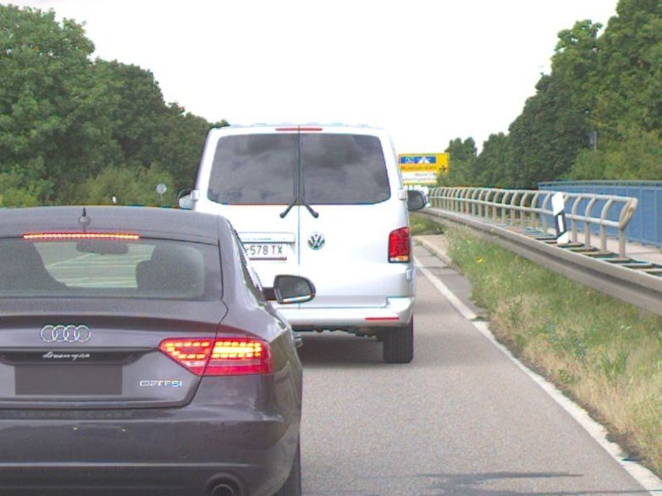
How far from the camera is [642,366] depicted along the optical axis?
62.4 feet

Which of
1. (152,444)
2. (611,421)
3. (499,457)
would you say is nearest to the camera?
(152,444)

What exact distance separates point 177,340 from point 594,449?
5612mm

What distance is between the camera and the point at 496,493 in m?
14.1

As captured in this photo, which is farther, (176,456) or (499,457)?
(499,457)

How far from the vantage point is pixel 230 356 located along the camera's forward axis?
36.0 ft

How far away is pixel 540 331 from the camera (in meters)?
26.7

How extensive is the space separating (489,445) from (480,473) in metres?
1.47

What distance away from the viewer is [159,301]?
11051mm

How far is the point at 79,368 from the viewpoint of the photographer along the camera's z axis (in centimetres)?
1101

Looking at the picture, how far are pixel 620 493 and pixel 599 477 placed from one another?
802mm

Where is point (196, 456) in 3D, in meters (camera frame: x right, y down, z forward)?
(-0.51, 0.78, 10.86)

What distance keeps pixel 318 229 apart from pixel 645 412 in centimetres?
592

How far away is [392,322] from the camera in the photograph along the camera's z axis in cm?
2244

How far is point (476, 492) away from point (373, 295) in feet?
28.6

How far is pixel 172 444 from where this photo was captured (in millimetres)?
10831

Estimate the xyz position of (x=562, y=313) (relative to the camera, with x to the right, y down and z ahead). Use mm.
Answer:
(2179, 615, 27122)

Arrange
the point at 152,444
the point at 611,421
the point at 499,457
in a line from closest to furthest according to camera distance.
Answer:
the point at 152,444 < the point at 499,457 < the point at 611,421

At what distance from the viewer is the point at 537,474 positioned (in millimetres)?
14984

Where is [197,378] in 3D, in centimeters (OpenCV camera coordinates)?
(-51, 49, 1094)

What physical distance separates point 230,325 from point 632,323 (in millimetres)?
13216

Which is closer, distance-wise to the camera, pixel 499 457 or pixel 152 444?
pixel 152 444
